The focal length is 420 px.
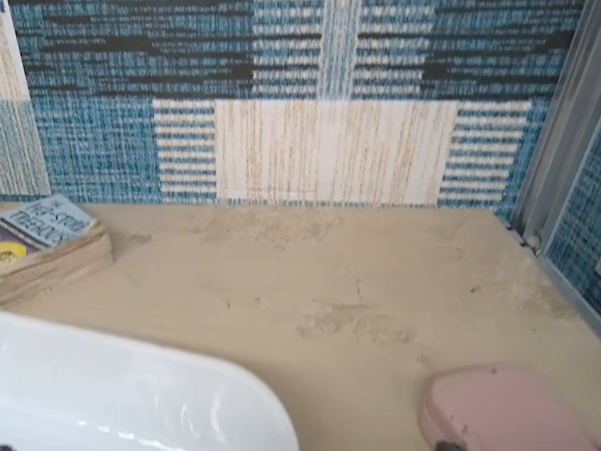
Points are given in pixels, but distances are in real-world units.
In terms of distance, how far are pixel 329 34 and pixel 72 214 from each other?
1.005 feet

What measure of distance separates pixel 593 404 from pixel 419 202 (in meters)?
0.268

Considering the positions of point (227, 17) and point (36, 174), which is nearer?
point (227, 17)

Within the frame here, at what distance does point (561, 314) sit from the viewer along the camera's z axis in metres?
0.367

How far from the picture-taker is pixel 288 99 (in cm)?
46.6

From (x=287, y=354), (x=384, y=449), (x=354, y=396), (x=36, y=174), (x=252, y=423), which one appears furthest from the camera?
(x=36, y=174)

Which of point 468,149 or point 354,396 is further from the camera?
point 468,149

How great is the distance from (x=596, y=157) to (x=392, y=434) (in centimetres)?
33.2

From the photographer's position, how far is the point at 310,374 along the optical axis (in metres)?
0.294

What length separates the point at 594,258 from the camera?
17.68 inches

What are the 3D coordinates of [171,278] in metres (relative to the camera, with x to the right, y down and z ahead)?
(-0.117, 0.044, 0.364)

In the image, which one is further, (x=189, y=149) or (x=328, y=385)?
(x=189, y=149)

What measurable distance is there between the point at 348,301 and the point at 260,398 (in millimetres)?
171

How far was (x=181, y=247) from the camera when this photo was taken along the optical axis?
15.89 inches

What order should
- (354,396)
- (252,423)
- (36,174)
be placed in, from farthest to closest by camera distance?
1. (36,174)
2. (354,396)
3. (252,423)

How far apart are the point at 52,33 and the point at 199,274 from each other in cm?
29.1

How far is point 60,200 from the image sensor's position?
417 millimetres

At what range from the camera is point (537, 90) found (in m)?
0.478

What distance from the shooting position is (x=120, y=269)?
1.210 feet

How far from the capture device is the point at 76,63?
429 millimetres

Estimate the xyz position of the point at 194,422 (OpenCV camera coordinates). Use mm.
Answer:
(-60, 102, 226)

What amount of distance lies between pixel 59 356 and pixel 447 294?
1.000 ft

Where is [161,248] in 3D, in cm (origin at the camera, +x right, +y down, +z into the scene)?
(-13.9, 2.1, 40.1)
